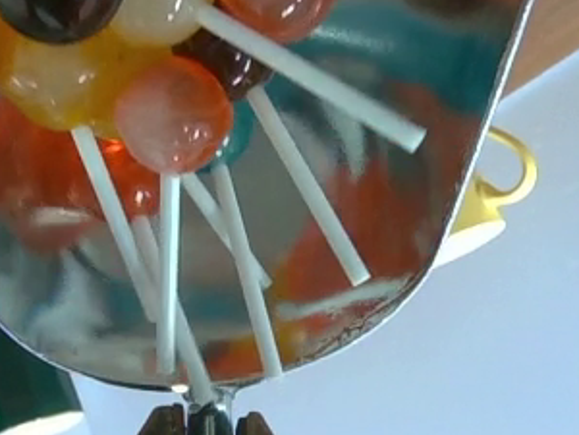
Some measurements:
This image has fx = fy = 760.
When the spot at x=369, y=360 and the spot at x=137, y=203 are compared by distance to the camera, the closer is the spot at x=137, y=203.
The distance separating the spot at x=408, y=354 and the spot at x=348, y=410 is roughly 82 mm.
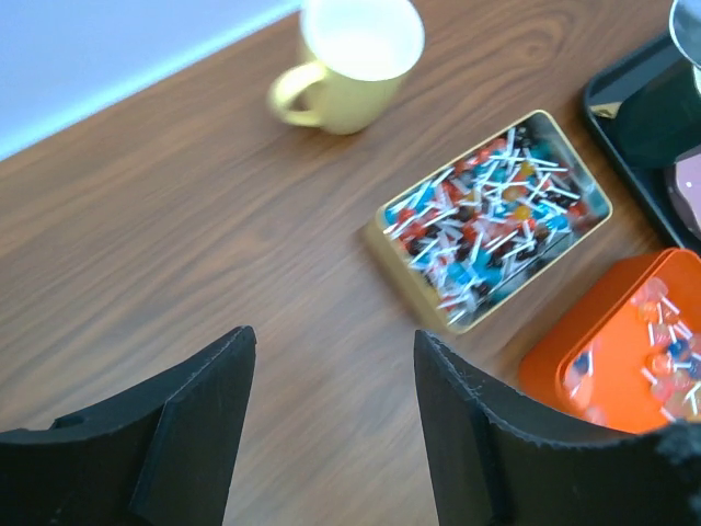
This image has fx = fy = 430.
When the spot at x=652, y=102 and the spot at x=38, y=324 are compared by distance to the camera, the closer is the spot at x=38, y=324.
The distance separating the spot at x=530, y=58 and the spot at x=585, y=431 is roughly 472 mm.
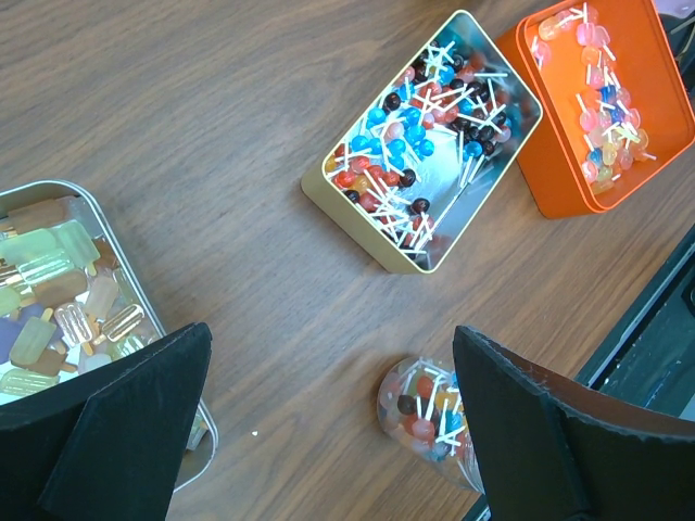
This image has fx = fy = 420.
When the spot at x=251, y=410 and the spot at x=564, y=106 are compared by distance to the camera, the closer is the spot at x=251, y=410.
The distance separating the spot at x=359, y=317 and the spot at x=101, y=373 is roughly 257 mm.
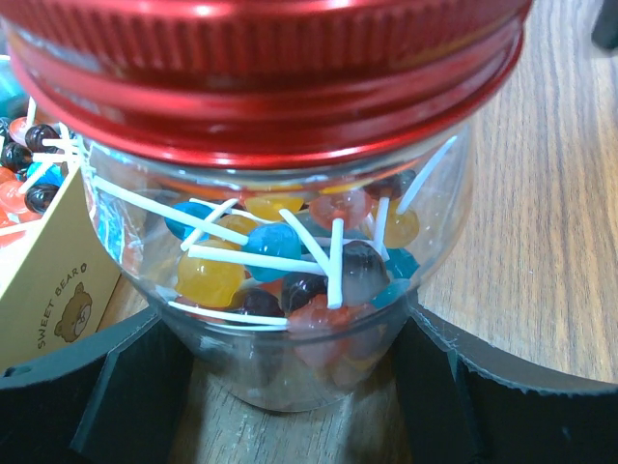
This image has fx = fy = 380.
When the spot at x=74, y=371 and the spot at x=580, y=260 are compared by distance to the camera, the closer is the spot at x=74, y=371.
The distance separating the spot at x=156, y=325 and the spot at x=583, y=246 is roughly 184 mm.
